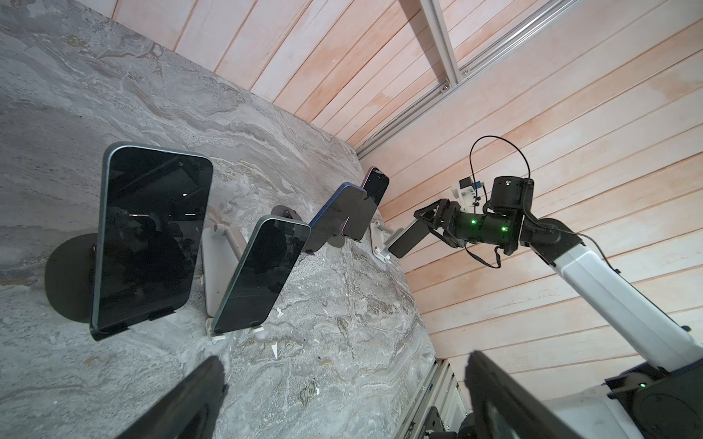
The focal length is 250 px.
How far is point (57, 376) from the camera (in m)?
0.191
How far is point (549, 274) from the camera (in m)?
0.662
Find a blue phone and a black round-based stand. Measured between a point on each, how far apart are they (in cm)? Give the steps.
Blue phone: pixel (326, 224), depth ≈ 41.0 cm
Black round-based stand: pixel (71, 259), depth ≈ 22.1 cm
Difference across the image ≈ 21.7 cm
Depth difference = 41.0 - 22.1 = 18.9 cm
Distance = √(difference across the image² + depth difference²) = √(21.7² + 18.9²) = 28.8 cm
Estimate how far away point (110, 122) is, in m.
0.295
